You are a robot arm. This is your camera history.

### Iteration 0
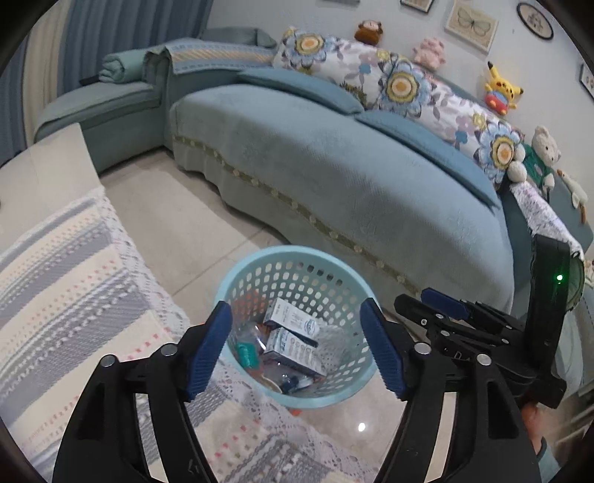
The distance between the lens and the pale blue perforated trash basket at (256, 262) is 37.4 cm.

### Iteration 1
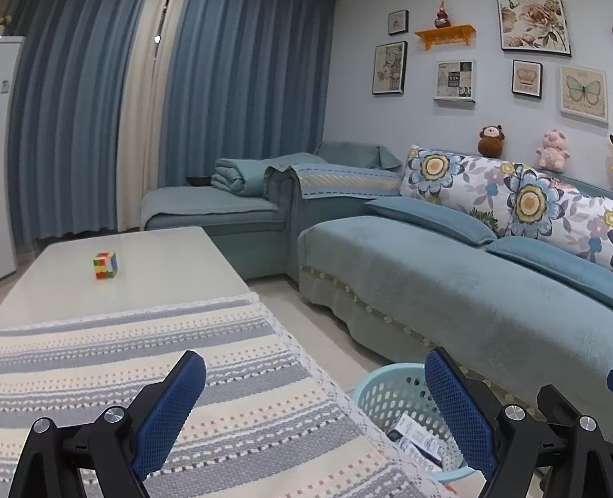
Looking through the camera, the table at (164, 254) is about 84.2 cm away.
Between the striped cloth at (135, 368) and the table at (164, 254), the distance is 54.2 cm.
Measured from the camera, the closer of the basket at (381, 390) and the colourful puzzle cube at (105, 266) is the basket.
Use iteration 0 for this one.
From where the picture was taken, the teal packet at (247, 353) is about 36.0 cm away.
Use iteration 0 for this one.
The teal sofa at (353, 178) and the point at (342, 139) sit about 15.6 cm from each other.
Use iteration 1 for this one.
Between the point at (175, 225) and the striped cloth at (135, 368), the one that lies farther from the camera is the point at (175, 225).
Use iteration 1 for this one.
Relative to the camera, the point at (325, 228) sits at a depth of 126.0 cm.
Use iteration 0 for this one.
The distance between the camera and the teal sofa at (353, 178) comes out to 56.2 cm.
